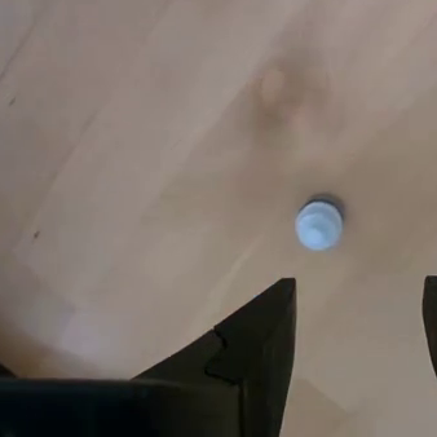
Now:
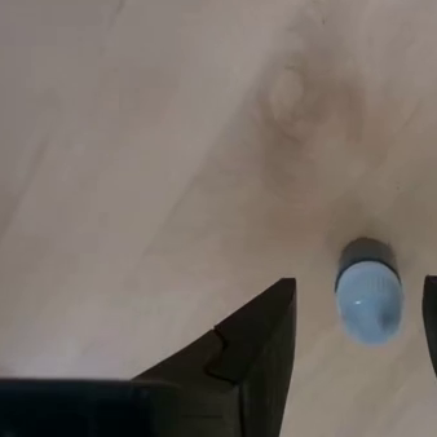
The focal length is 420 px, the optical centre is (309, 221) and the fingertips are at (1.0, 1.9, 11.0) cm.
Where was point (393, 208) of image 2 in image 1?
[345, 172]
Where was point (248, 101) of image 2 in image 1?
[245, 90]
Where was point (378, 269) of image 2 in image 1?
[328, 210]
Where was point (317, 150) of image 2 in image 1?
[293, 128]
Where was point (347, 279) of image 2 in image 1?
[306, 216]
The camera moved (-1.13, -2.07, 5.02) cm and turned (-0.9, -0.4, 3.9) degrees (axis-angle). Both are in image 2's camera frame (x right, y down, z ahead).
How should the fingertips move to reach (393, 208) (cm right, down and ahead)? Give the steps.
In image 1: (345, 172)
Lens distortion: small
Corrected for the turn = (345, 172) rotated by (0.9, 0.4, -3.9) degrees = (344, 163)
Parallax in x = 344 - 393 = -49 px
Pixels from centre = 344 - 309 = 35 px
Depth = (focal length * move right - pixels from centre * move ahead) / parallax = (420 * (-1.13) - 35 * 5.02) / (-49) = (-474.6 - 175.7) / (-49) = -650.3 / (-49) = 13.3 cm
Right of the camera = (x - centre x) * depth / focal length = (393 - 309) * 13.3 / 420 = 2.7 cm
Down from the camera = (y - centre y) * depth / focal length = (208 - 221) * 13.3 / 420 = -0.4 cm
Offset = (right, down, depth) - fingertips = (2.7, -0.4, 13.3) - (1.0, 1.9, 11.0) = (1.7, -2.3, 2.3) cm
If I closed now, would that point be between the fingertips? no
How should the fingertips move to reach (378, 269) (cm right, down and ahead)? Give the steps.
In image 1: (328, 210)
Lens distortion: small
Corrected for the turn = (328, 210) rotated by (0.9, 0.4, -3.9) degrees = (330, 202)
Parallax in y = 202 - 269 = -67 px
Pixels from centre = 202 - 221 = -19 px
Depth = (focal length * move down - pixels from centre * move ahead) / parallax = (420 * (-2.07) - (-19) * 5.02) / (-67) = (-869.4 - (-95.38)) / (-67) = -774.02 / (-67) = 11.6 cm
Right of the camera = (x - centre x) * depth / focal length = (378 - 309) * 11.6 / 420 = 1.9 cm
Down from the camera = (y - centre y) * depth / focal length = (269 - 221) * 11.6 / 420 = 1.3 cm
Offset = (right, down, depth) - fingertips = (1.9, 1.3, 11.6) - (1.0, 1.9, 11.0) = (0.9, -0.6, 0.6) cm
If I closed now, would that point be between the fingertips? maybe
